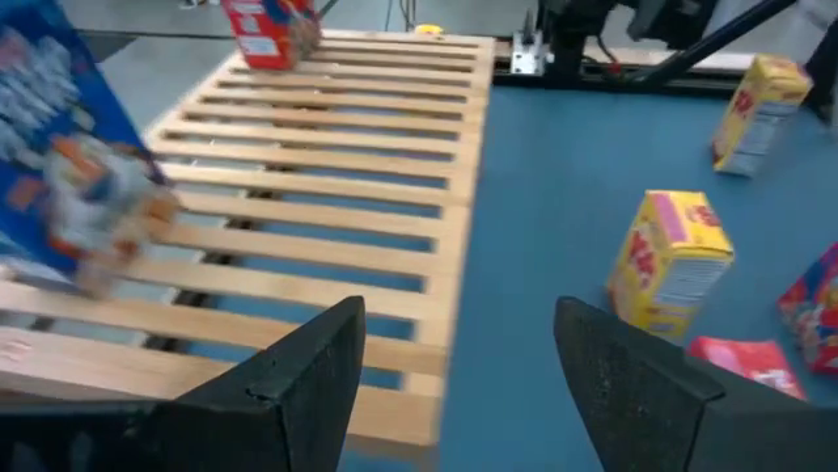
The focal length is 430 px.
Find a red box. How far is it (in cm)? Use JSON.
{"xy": [275, 25], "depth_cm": 35.6}
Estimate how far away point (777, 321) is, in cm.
38.6
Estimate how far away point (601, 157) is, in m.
0.566
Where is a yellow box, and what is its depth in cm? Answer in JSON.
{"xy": [676, 253], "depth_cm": 29.0}
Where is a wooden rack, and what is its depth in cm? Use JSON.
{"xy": [373, 112], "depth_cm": 34.0}
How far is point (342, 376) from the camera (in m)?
0.086
